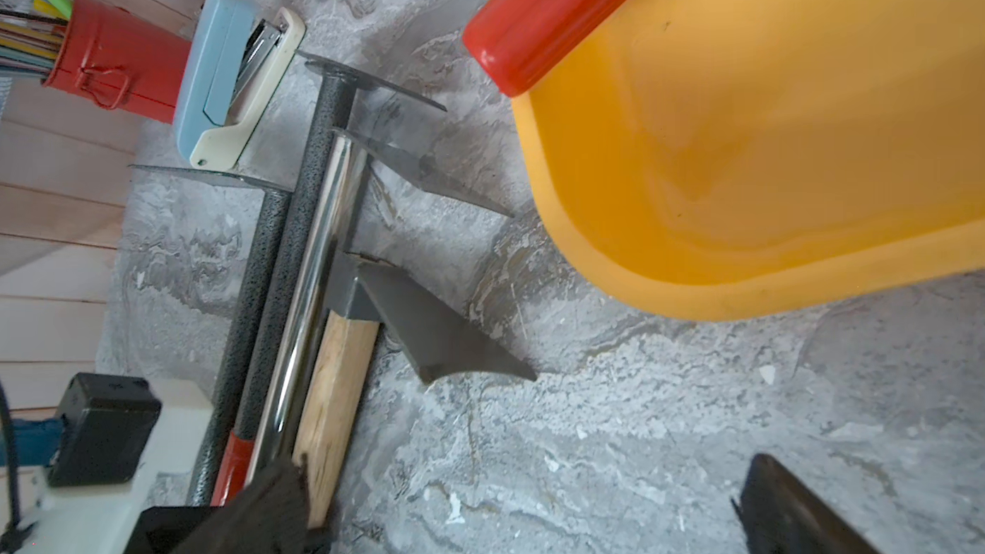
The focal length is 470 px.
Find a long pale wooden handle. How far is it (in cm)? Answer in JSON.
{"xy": [348, 343], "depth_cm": 25.9}
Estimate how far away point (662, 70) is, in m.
0.205
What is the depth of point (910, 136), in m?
0.150
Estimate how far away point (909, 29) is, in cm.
15.6
